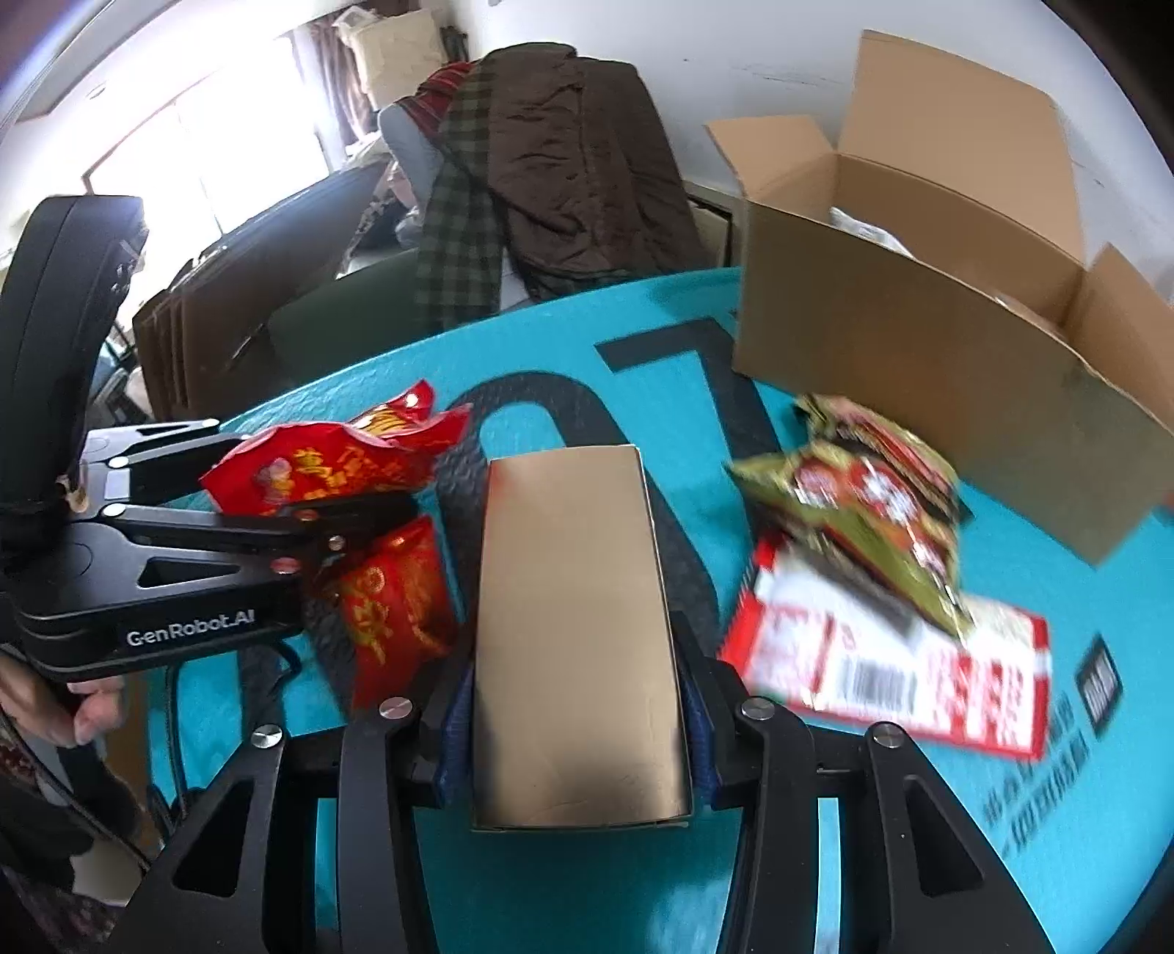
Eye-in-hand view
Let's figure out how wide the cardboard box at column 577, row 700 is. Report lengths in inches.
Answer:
1.7
